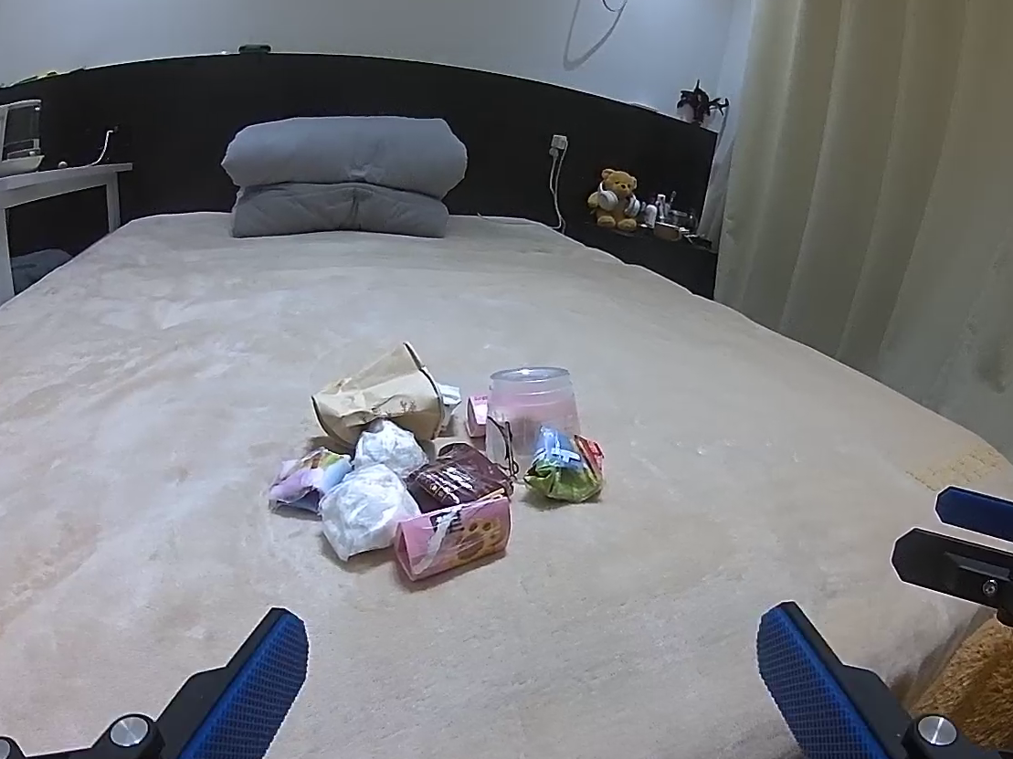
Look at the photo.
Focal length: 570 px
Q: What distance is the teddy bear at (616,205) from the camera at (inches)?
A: 81.7in, roughly.
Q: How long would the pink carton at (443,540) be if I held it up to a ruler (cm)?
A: I make the pink carton at (443,540) about 6.6cm.
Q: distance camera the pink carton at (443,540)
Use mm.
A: Roughly 289mm from the viewpoint.
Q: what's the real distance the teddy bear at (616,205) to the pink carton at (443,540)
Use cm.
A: Estimated: 210.4cm.
